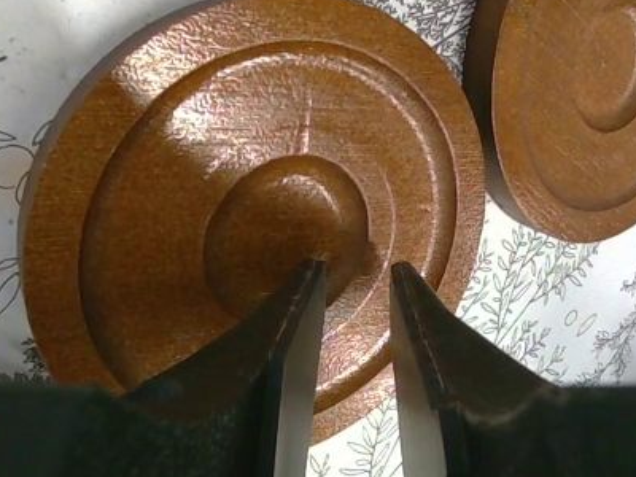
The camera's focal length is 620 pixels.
Question: I'm trying to figure out if the spot at pixel (100,116) or the spot at pixel (536,255) is closer to the camera. Which?
Answer: spot at pixel (100,116)

Question: Compute the depth of the spot at pixel (579,166) in camera coordinates. Measure in metres.
Answer: 0.180

Question: Checking: how far is the spot at pixel (364,436) from the spot at pixel (100,116)? Measure in metres.
Answer: 0.122

Question: Seen from the camera, which is farther off, the spot at pixel (412,104) or the spot at pixel (364,436)?
Answer: spot at pixel (364,436)

